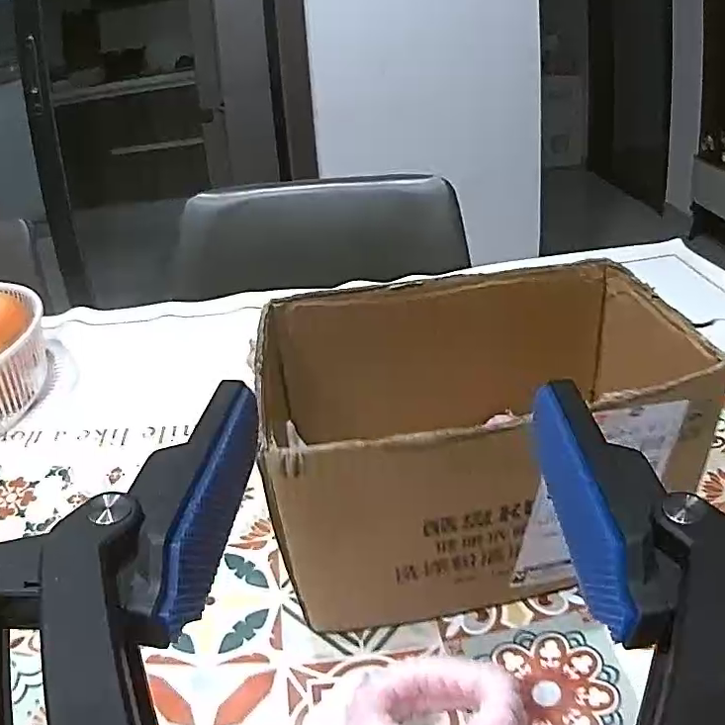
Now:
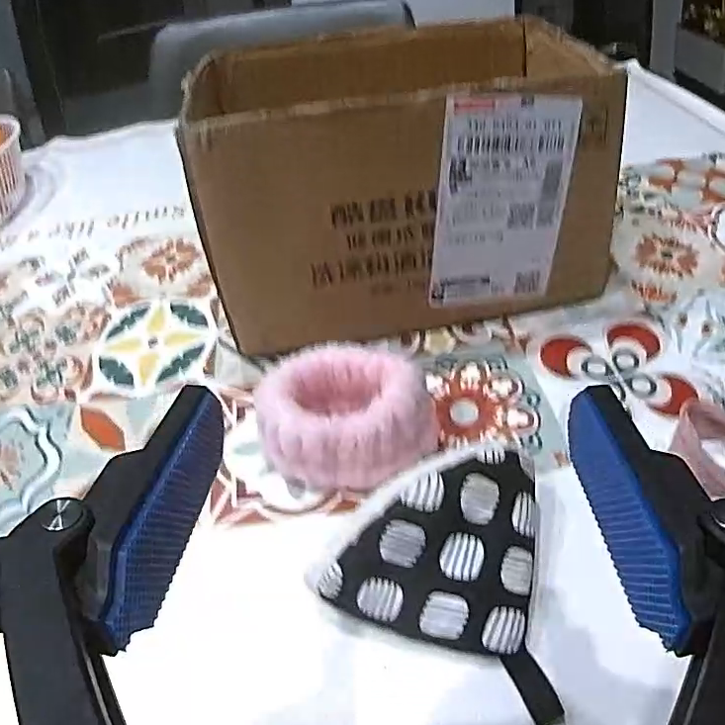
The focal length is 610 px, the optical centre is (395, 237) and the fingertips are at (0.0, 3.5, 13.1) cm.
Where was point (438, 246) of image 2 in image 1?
[527, 541]
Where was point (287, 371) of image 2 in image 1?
[379, 685]
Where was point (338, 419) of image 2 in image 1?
out of view
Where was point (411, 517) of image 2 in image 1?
out of view
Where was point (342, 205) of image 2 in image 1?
[436, 519]
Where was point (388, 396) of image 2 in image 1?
[488, 715]
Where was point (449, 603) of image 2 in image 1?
out of view
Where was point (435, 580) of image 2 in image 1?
out of view
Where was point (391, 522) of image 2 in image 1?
out of view
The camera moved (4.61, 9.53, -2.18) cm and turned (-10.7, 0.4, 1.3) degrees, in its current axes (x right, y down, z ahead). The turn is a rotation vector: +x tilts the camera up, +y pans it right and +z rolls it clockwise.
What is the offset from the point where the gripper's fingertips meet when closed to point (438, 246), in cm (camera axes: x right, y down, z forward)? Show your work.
Match in image 1: (527, 541)
Lens distortion: too large to triangulate
Estimated depth ~ 32.8 cm
Right of the camera = (x - centre x) * depth / focal length = (438 - 395) * 32.8 / 610 = 2.3 cm
Down from the camera = (y - centre y) * depth / focal length = (246 - 237) * 32.8 / 610 = 0.5 cm
From the fingertips = (right, down, depth) - fingertips = (2.3, 0.5, 32.8) - (0.0, 3.5, 13.1) = (2.3, -3.0, 19.7) cm
Between the fingers? no
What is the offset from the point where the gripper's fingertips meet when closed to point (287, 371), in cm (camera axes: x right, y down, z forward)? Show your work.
Match in image 1: (379, 685)
Lens distortion: too large to triangulate
Estimated depth ~ 27.4 cm
Right of the camera ~ -5.0 cm
Down from the camera ~ 6.2 cm
From the fingertips = (right, down, depth) - fingertips = (-5.0, 6.2, 27.4) - (0.0, 3.5, 13.1) = (-5.0, 2.7, 14.3) cm
Between the fingers? no
